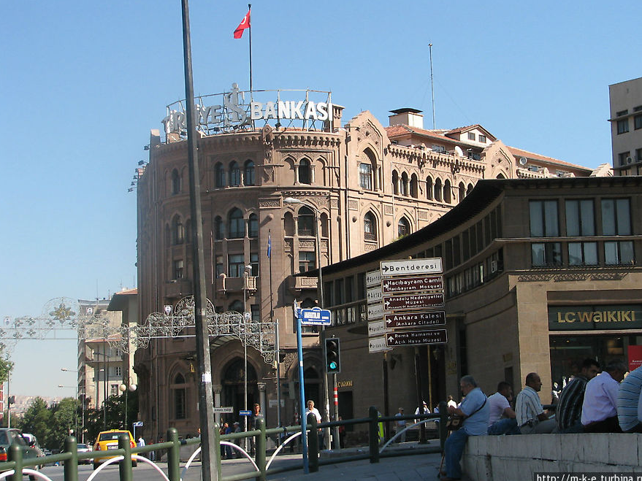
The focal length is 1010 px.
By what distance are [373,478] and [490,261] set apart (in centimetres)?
2421

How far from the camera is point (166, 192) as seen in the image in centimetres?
7377

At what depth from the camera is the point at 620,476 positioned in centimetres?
988

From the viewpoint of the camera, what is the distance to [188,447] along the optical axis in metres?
15.6

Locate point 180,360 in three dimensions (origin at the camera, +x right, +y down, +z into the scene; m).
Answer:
(-9.87, 8.48, 71.16)

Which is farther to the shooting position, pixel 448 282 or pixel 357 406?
pixel 357 406

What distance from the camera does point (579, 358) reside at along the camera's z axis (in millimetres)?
37014

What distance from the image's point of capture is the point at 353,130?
7348cm

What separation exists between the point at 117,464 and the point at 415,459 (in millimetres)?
8800

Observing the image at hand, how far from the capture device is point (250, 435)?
684 inches

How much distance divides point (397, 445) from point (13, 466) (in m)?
12.1

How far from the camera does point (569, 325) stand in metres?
37.6

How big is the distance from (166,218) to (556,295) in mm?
41603

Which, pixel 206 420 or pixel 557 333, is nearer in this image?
pixel 206 420

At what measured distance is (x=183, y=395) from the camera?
71.7 metres

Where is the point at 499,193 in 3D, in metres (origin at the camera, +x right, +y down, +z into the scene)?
(6.82, -1.78, 38.48)

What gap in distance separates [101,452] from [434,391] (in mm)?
38963

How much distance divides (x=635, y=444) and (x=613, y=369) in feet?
9.52

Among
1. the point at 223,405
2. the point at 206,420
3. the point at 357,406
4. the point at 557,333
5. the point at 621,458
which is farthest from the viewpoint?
the point at 223,405

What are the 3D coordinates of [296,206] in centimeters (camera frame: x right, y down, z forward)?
(-173, -234, 7025)

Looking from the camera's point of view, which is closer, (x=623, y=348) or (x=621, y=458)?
(x=621, y=458)

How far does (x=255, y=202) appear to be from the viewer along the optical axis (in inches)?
2783

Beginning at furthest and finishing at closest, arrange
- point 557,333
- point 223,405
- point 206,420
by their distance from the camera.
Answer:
point 223,405, point 557,333, point 206,420
